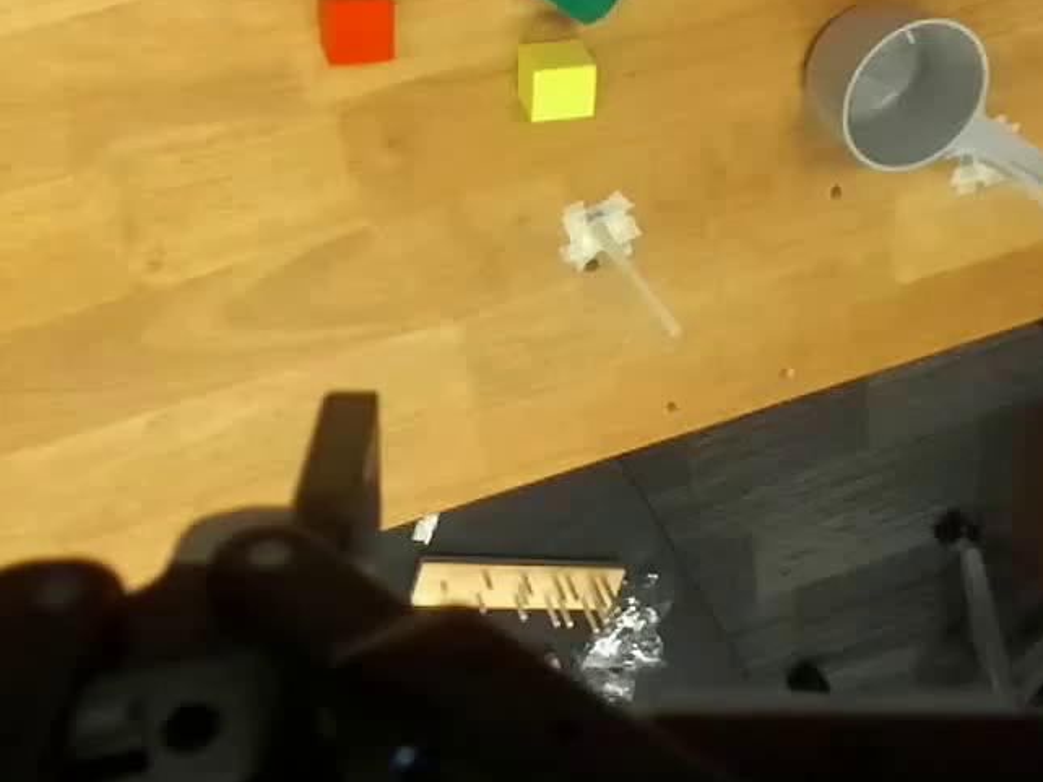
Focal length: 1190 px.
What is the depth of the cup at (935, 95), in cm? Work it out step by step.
Real size: about 8.1 cm
Endpoints: (928, 162), (945, 18)
Apparent size = sqrt((945 - 928)^2 + (162 - 18)^2) = 145 px
Depth = focal length * real size / apparent size = 1190 * 8.1 / 145 = 66.5 cm
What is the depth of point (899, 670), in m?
2.442
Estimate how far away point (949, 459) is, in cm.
215.0
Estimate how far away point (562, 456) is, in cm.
78.6
